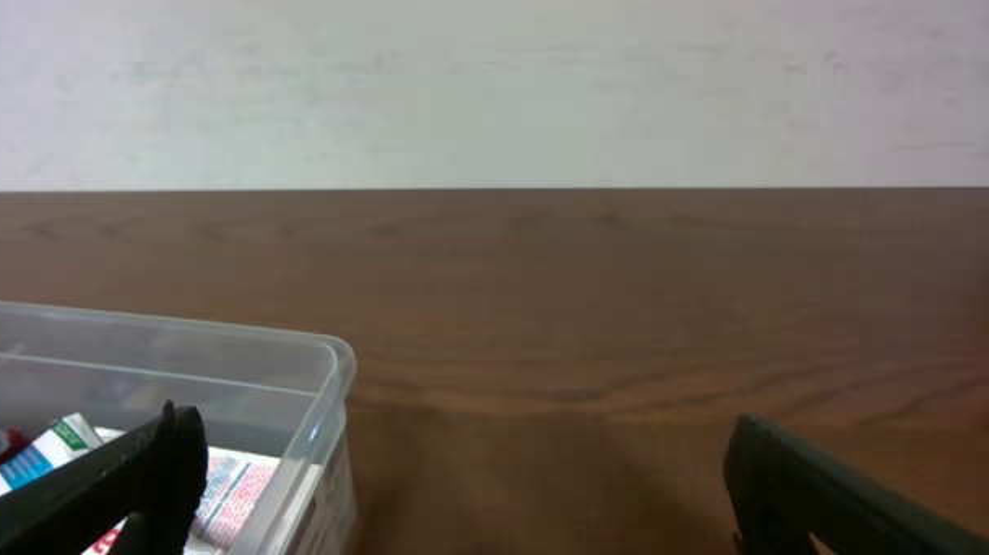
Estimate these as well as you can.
(1) Where does the container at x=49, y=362 sit laterally compared with the fingertips, in cm? A rough figure will do. Write numbers in words.
Solution: Twenty-two centimetres left
(2) Tell me whether the jaws would still fall short of the container once pushed 20 centimetres along their axis. Reply YES or NO.
Solution: NO
